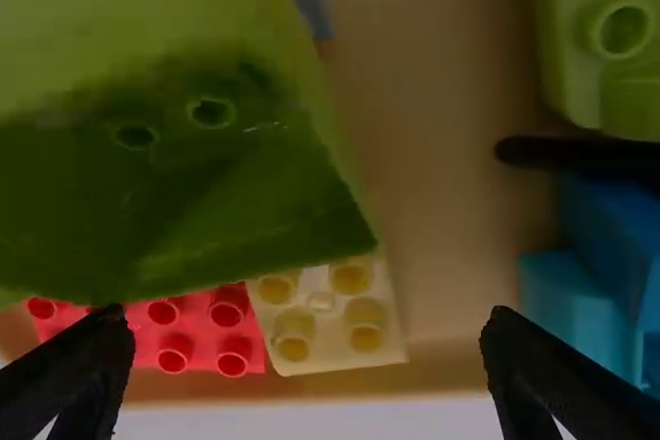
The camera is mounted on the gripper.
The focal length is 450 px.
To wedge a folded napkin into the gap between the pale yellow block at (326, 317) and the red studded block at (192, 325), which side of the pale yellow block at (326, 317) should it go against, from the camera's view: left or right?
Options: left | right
left
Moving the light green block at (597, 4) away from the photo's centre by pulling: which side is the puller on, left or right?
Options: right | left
right
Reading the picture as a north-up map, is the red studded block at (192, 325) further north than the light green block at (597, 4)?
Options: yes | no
no
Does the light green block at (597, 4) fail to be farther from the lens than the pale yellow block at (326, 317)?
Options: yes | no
yes
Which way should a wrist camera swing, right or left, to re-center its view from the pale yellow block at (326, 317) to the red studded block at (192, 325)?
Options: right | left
left
